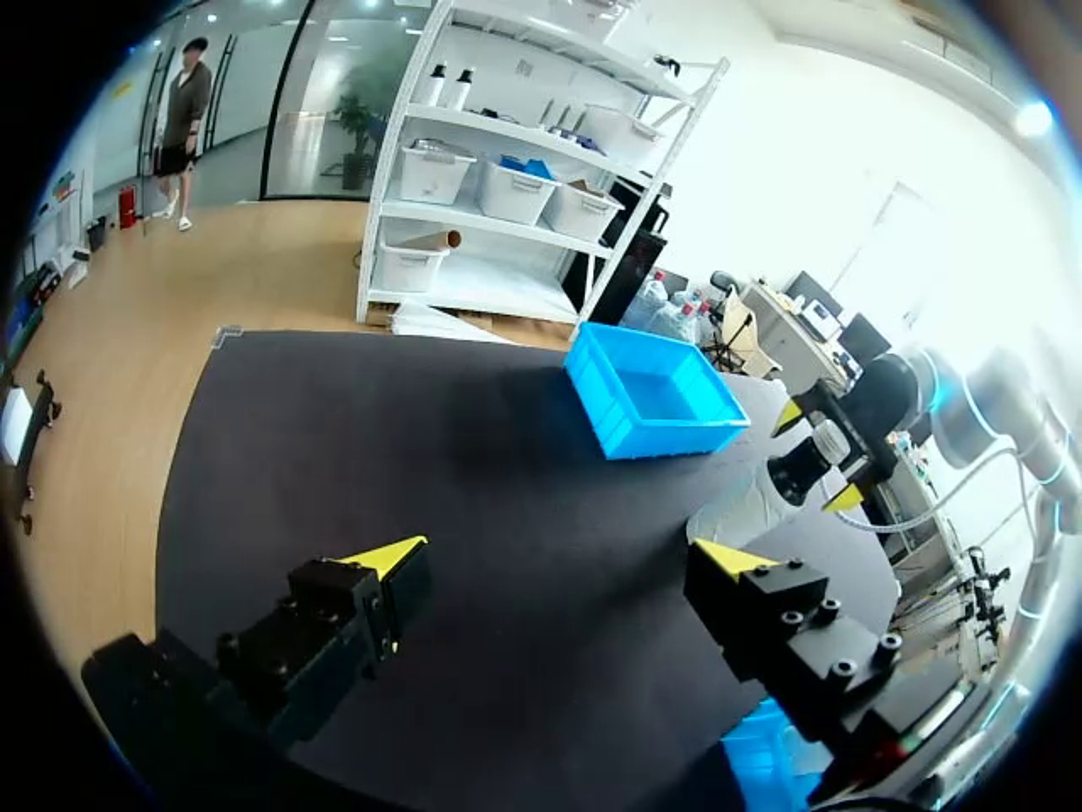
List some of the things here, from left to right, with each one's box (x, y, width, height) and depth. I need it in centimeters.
1. white metal shelf: [370, 252, 208, 73]; 168.4 cm
2. white plastic bin: [374, 239, 76, 54]; 133.5 cm
3. white metal shelf: [382, 184, 230, 75]; 121.5 cm
4. brown cardboard tube: [394, 230, 68, 20]; 134.0 cm
5. white plastic bin: [401, 145, 76, 60]; 108.2 cm
6. white metal shelf: [406, 103, 245, 81]; 107.8 cm
7. white plastic bin: [477, 161, 83, 64]; 121.3 cm
8. white plastic bin: [544, 184, 80, 58]; 136.1 cm
9. blue plastic bin: [565, 323, 184, 137]; 51.7 cm
10. white plastic bin: [578, 105, 86, 62]; 116.1 cm
11. white bottle: [619, 271, 49, 59]; 203.7 cm
12. white bottle: [686, 420, 164, 128]; 27.9 cm
13. white desk: [740, 283, 109, 111]; 223.9 cm

